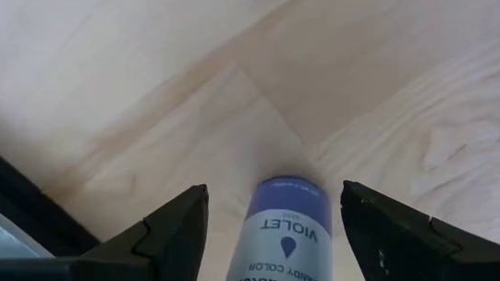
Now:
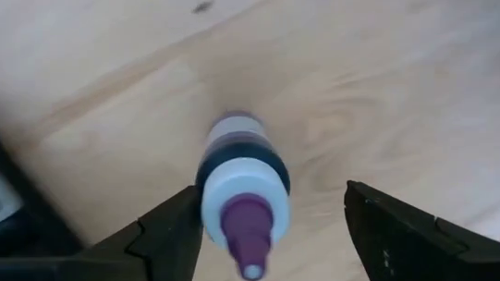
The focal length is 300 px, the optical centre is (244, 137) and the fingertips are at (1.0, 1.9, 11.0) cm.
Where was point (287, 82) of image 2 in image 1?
[400, 82]
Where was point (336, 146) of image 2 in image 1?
[481, 165]
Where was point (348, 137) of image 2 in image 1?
out of view
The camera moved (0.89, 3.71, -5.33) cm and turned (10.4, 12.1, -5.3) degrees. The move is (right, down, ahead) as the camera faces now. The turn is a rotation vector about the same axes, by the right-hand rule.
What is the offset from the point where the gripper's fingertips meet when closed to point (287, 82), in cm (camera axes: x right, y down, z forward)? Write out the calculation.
Same point in image 1: (400, 82)
Lens distortion: small
With the camera's turn undone = (400, 82) rotated by (-10.4, -12.1, 5.3) degrees = (327, 150)
Disparity in y = 150 - 82 = 68 px
Pixels from centre = 150 - 137 = 13 px
Depth = (focal length * move down - pixels from centre * move ahead) / disparity = (300 * 3.71 - 13 * (-5.33)) / 68 = (1113 - (-69.29)) / 68 = 1182.29 / 68 = 17.4 cm
Right of the camera = (x - centre x) * depth / focal length = (287 - 244) * 17.4 / 300 = 2.5 cm
Down from the camera = (y - centre y) * depth / focal length = (82 - 137) * 17.4 / 300 = -3.2 cm
Offset = (right, down, depth) - fingertips = (2.5, -3.2, 17.4) - (1.0, 1.9, 11.0) = (1.5, -5.1, 6.4) cm
If I closed now, would that point be between the fingertips? no
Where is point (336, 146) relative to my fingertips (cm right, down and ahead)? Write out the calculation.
Same point in image 1: (481, 165)
Lens distortion: small
With the camera's turn undone = (481, 165) rotated by (-10.4, -12.1, 5.3) degrees = (393, 232)
Disparity in y = 232 - 146 = 86 px
Pixels from centre = 232 - 137 = 95 px
Depth = (focal length * move down - pixels from centre * move ahead) / disparity = (300 * 3.71 - 95 * (-5.33)) / 86 = (1113 - (-506.35)) / 86 = 1619.35 / 86 = 18.8 cm
Right of the camera = (x - centre x) * depth / focal length = (336 - 244) * 18.8 / 300 = 5.8 cm
Down from the camera = (y - centre y) * depth / focal length = (146 - 137) * 18.8 / 300 = 0.6 cm
Offset = (right, down, depth) - fingertips = (5.8, 0.6, 18.8) - (1.0, 1.9, 11.0) = (4.8, -1.3, 7.8) cm
If I closed now, would that point be between the fingertips? no
